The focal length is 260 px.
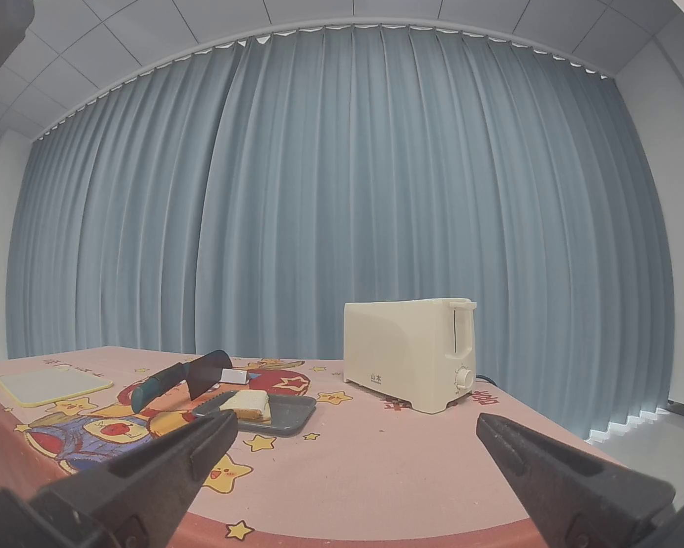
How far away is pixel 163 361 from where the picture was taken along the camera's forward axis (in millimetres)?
595

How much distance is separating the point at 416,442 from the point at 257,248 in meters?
1.229

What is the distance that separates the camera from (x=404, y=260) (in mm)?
1185

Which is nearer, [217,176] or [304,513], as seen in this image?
[304,513]

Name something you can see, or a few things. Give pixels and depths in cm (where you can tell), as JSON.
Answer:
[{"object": "small grey tray", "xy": [289, 413], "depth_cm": 31.7}, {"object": "cream toaster", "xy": [409, 353], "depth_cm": 34.3}, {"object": "grey cutting board", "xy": [55, 385]}, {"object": "knife", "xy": [178, 378], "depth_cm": 32.1}]

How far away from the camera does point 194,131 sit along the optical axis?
1.395m

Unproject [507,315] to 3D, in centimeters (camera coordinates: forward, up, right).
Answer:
(109.7, -19.5, 81.1)

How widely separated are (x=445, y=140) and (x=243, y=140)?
112.5 centimetres

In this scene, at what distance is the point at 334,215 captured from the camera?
1249 millimetres

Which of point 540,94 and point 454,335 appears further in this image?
point 540,94

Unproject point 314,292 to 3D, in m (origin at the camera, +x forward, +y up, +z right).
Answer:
(1.197, -0.086, -0.129)

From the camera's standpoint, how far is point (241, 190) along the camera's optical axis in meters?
1.282

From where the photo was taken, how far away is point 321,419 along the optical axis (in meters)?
0.309

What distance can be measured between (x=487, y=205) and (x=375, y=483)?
1.331m

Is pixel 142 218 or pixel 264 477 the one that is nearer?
pixel 264 477

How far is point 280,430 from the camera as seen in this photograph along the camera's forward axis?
10.51 inches

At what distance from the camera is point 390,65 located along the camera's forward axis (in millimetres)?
1320

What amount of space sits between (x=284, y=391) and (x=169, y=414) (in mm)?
191
